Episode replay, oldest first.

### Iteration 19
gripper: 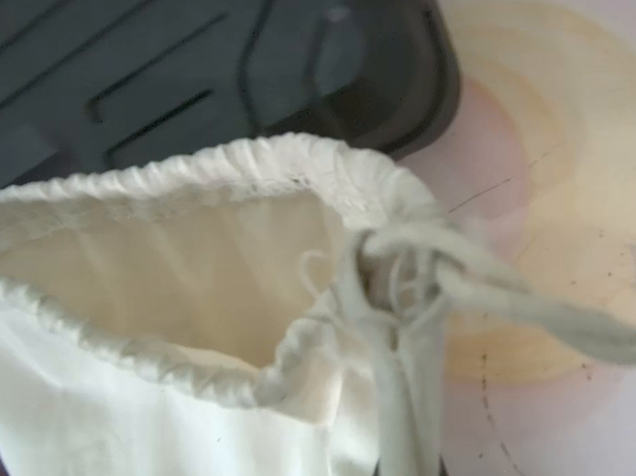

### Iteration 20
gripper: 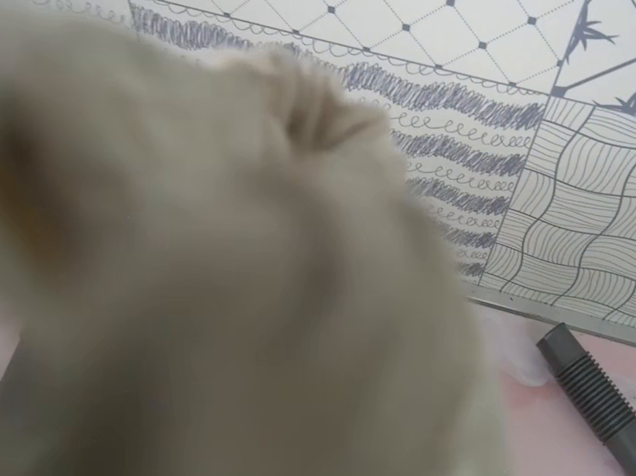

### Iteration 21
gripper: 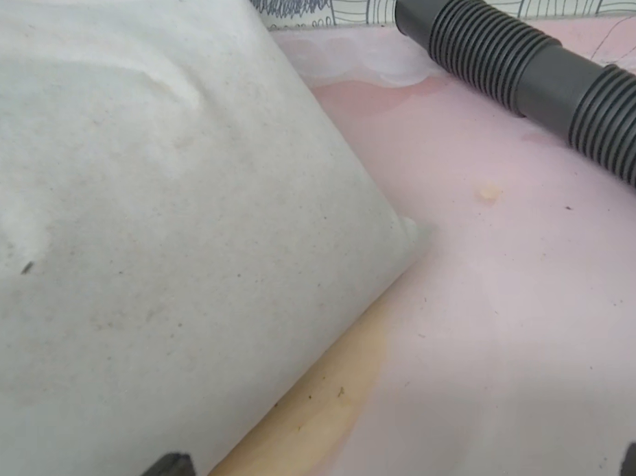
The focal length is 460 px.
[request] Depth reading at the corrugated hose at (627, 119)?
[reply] Roughly 0.202 meters.
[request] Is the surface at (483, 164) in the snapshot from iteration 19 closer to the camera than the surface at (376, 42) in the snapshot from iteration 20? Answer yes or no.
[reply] Yes.
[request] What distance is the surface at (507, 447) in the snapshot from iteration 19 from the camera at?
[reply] Roughly 0.192 meters.
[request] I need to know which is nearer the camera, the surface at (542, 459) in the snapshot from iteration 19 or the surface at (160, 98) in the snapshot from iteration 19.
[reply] The surface at (160, 98) in the snapshot from iteration 19.
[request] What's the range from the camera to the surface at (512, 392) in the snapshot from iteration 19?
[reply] Roughly 0.188 meters.
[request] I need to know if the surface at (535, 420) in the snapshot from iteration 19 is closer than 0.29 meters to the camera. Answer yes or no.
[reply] Yes.
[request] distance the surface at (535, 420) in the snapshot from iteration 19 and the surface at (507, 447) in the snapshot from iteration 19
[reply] Roughly 0.017 meters.
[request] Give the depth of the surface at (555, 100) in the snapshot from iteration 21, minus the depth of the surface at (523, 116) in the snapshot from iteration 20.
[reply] -0.169 meters.
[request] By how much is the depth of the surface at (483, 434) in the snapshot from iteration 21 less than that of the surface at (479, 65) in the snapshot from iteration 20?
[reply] 0.215 meters.
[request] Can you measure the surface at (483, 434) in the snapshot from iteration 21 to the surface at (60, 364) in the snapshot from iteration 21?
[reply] Roughly 0.137 meters.
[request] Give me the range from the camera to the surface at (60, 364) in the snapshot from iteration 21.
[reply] Roughly 0.130 meters.
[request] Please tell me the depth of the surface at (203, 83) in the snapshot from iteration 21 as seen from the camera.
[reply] Roughly 0.144 meters.
